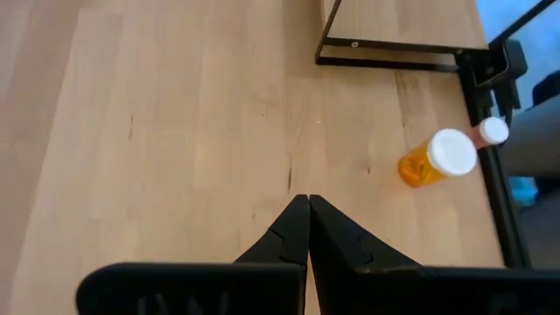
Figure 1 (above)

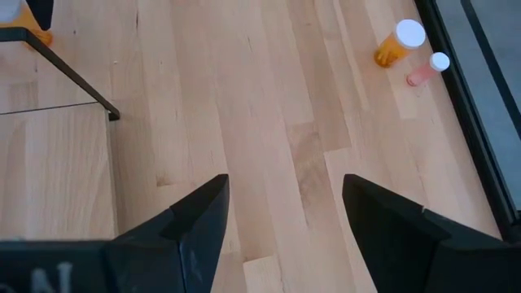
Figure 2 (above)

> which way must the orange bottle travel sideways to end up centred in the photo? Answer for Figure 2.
right
